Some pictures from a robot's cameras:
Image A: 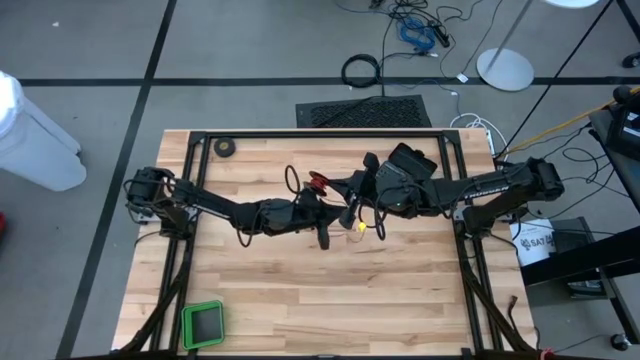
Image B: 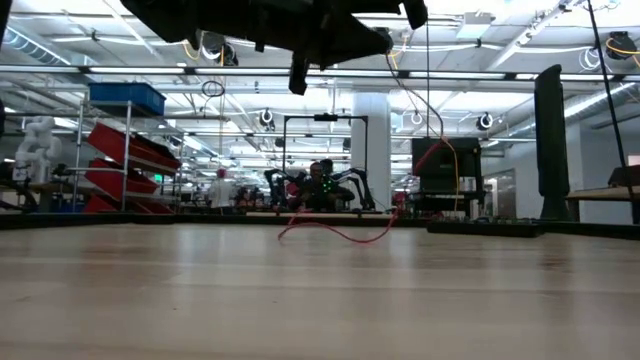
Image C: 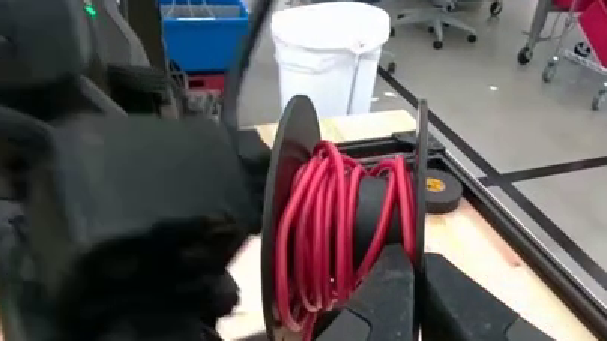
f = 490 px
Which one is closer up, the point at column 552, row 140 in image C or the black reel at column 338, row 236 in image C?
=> The black reel at column 338, row 236 in image C is in front.
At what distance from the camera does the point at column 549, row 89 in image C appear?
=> It's 2.91 metres away.
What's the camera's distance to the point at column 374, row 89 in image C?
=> Its depth is about 2.83 metres.
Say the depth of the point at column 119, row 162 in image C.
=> Looks like 0.13 metres.
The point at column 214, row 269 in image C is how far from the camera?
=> Its depth is about 0.15 metres.
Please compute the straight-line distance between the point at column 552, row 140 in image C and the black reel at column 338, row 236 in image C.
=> Close to 2.60 metres.
